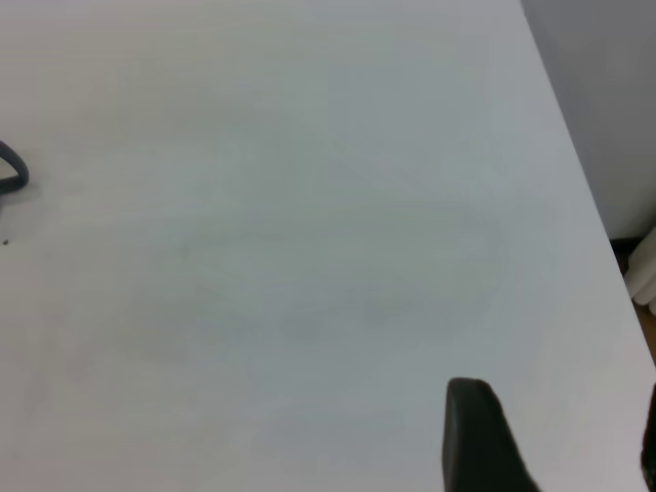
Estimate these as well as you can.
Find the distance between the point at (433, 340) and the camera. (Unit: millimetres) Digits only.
514

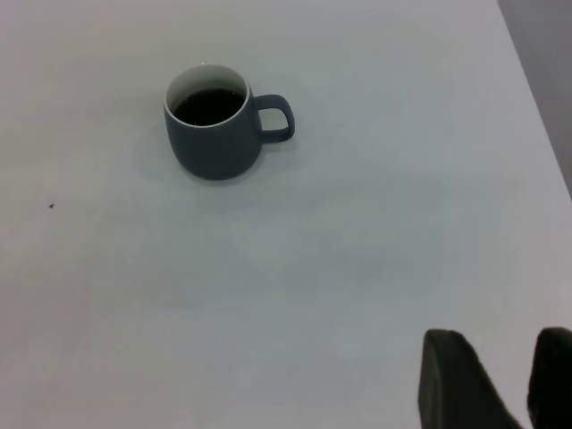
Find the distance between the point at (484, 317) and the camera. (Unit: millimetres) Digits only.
500

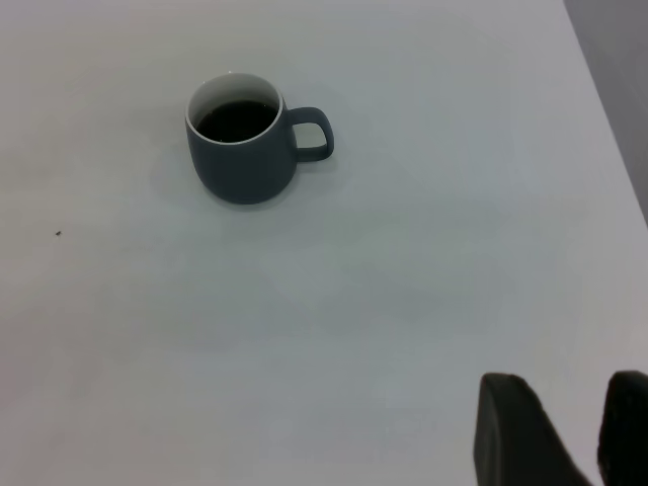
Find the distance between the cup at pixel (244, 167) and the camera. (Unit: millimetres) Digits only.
527

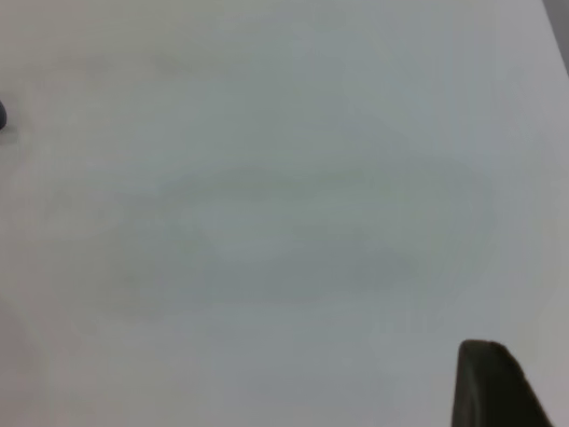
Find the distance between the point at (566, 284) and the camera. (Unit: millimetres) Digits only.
528

